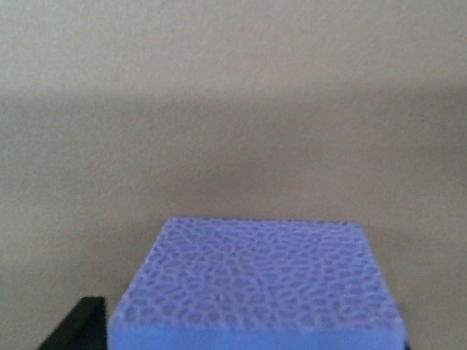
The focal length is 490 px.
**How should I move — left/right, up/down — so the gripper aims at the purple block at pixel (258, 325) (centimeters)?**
Right: 0.9 cm and up: 3.3 cm

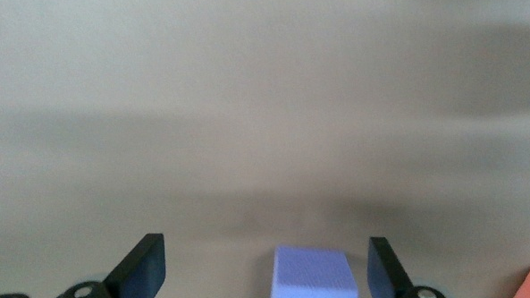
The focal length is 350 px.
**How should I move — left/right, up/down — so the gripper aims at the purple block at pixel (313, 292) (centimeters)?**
Right: 2.7 cm and down: 6.1 cm

